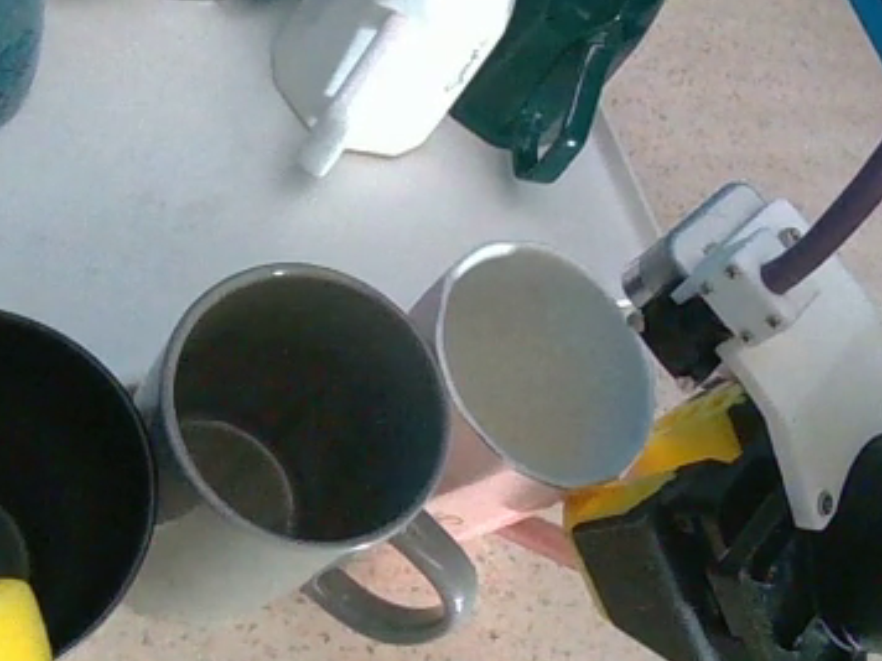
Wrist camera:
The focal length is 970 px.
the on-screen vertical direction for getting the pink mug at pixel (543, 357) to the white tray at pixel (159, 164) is up
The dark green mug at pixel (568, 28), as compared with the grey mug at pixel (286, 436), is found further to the right in the image.
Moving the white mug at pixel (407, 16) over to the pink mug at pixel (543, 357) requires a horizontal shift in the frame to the right.
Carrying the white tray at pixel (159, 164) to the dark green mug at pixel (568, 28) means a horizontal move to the right in the frame.
